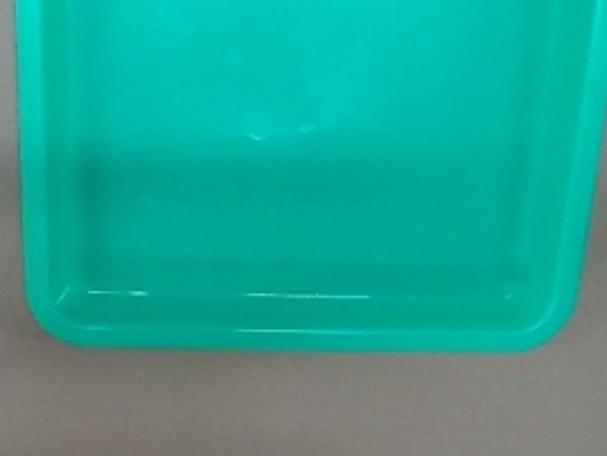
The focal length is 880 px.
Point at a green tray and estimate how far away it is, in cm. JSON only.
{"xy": [312, 109], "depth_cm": 51.8}
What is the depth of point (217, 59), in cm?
50.9
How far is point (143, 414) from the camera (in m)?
0.573
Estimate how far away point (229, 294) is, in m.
0.549
